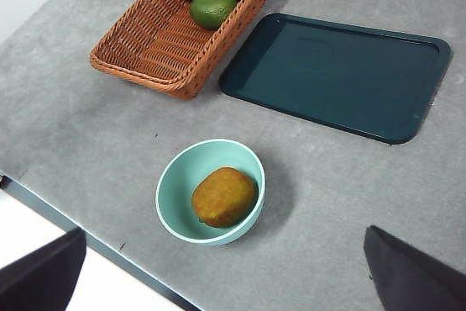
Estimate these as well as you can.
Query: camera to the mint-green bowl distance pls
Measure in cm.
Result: Approximately 42.8 cm.
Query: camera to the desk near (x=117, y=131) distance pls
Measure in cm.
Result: Approximately 55.3 cm.
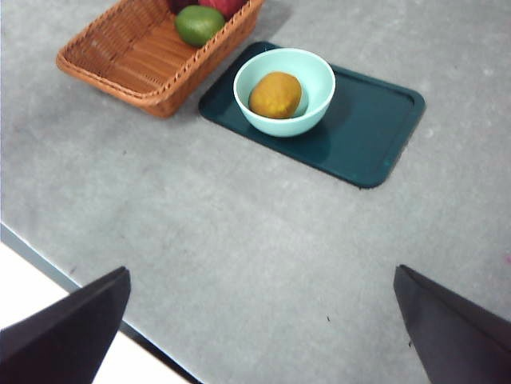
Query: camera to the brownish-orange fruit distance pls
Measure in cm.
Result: Approximately 43.2 cm.
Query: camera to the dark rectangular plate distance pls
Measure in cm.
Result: Approximately 45.0 cm.
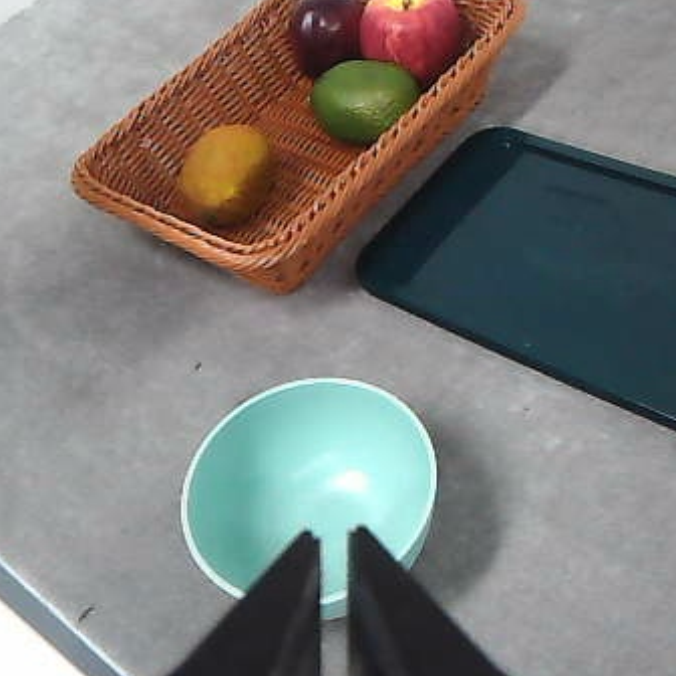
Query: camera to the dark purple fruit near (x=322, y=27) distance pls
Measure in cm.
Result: Approximately 63.1 cm.
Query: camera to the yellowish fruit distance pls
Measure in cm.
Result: Approximately 57.1 cm.
